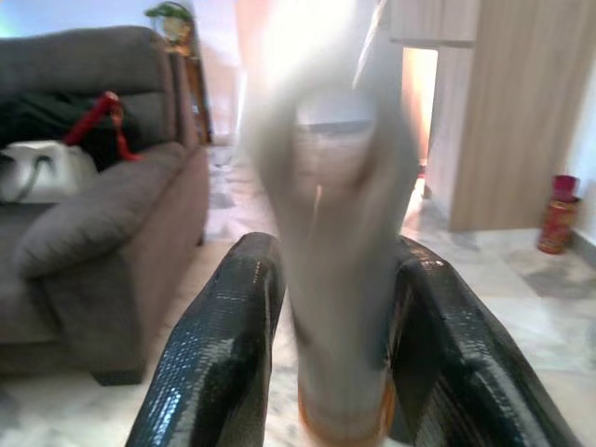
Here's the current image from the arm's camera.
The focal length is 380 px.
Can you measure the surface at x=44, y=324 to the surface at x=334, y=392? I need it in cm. 100.7
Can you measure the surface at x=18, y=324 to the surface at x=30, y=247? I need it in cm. 19.8
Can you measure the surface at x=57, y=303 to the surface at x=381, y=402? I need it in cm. 97.2
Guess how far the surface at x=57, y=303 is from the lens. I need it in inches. 34.0
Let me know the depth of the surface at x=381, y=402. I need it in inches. 3.6
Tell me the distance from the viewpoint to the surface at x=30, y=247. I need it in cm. 80.2
